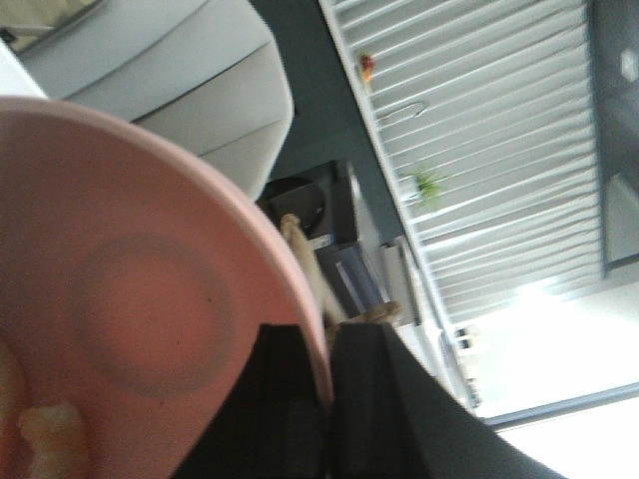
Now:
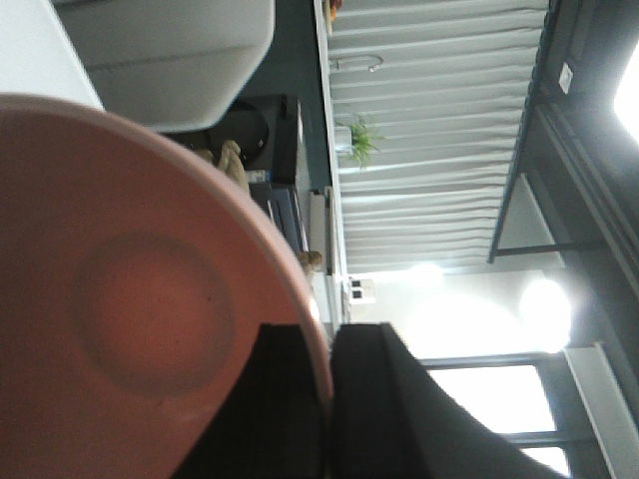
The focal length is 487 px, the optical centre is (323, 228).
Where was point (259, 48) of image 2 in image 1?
[282, 122]
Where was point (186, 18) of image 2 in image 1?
[213, 114]
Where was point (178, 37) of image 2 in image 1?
[210, 132]
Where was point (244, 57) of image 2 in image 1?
[270, 133]
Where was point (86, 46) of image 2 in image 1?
hidden
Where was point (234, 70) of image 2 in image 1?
[264, 147]
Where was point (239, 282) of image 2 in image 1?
moved
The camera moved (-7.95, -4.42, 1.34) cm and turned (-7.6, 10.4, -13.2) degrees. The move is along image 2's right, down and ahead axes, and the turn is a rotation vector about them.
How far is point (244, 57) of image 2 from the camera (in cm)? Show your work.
Match in image 1: (270, 133)
Lens distortion: small
Corrected for the turn = (270, 133) rotated by (7.6, -10.4, 13.2) degrees = (208, 39)
Shift in x = 208 - 244 = -36 px
Pixels from centre = 208 - 323 = -115 px
Depth = (focal length * move right - pixels from centre * move ahead) / shift = (487 * (-7.95) - (-115) * 1.34) / (-36) = (-3871.65 - (-154.1)) / (-36) = -3717.55 / (-36) = 103.3 cm
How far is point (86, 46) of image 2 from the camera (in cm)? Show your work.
Match in image 1: hidden, so can't triangulate
Estimated depth ≈ 95.5 cm
